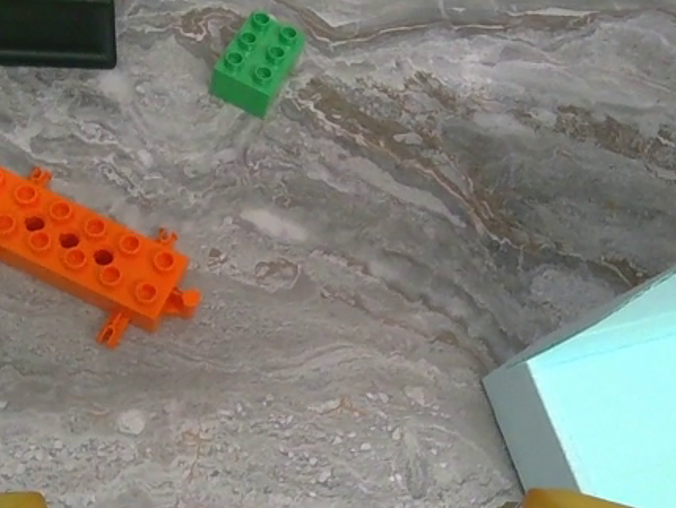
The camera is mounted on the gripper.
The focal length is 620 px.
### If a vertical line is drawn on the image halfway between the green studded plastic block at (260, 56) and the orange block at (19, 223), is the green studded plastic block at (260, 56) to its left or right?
Right.

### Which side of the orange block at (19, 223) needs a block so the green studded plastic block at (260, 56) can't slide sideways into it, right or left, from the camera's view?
Right.

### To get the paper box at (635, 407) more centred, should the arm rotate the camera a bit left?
No.

